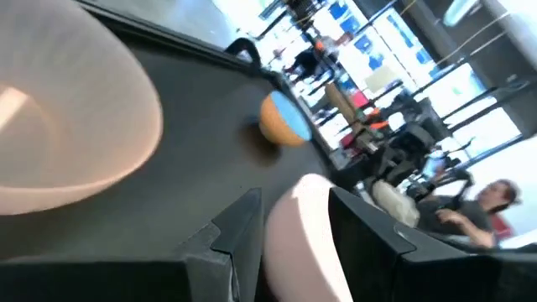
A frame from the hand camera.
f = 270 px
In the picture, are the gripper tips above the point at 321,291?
Yes.
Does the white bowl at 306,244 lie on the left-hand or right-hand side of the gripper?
It's right for the white bowl at 306,244.
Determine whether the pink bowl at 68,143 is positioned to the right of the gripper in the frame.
No
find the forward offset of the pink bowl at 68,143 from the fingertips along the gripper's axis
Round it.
That'd be 10 cm.
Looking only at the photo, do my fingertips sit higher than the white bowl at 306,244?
Yes.
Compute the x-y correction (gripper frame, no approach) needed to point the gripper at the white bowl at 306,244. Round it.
It's 2 cm right and 9 cm down in the gripper's frame.
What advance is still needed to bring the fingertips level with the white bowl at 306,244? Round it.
The white bowl at 306,244 is 9 cm ahead.
